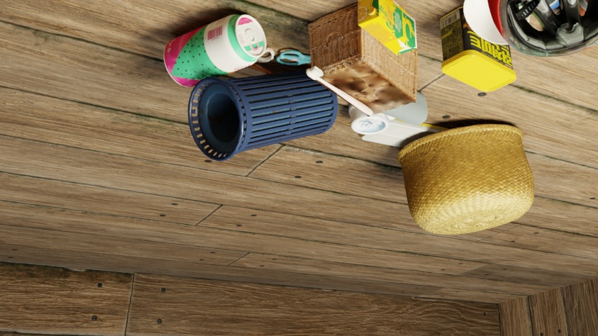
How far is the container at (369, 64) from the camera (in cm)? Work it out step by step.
Edges: (312, 21), (415, 100)
Real size across the line of sight ≈ 22.5 cm
Size in pixels = √((415 - 312)² + (100 - 21)²) = 130 px
Focal length ≈ 650 px
Depth = focal length · real size / size in pixels = 650 · 22.5 / 130 = 112.5 cm
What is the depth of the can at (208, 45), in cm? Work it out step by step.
Edges: (166, 70), (263, 30)
Real size across the line of sight ≈ 17.6 cm
Size in pixels = √((263 - 166)² + (70 - 30)²) = 105 px
Depth = focal length · real size / size in pixels = 650 · 17.6 / 105 = 109.0 cm
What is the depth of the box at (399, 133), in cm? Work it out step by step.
Edges: (361, 138), (448, 129)
Real size across the line of sight ≈ 20.5 cm
Size in pixels = √((448 - 361)² + (138 - 129)²) = 87 px
Depth = focal length · real size / size in pixels = 650 · 20.5 / 87 = 153.2 cm
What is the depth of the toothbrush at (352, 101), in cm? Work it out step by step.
Edges: (306, 69), (373, 113)
Real size across the line of sight ≈ 13.4 cm
Size in pixels = √((373 - 306)² + (113 - 69)²) = 80 px
Depth = focal length · real size / size in pixels = 650 · 13.4 / 80 = 108.9 cm
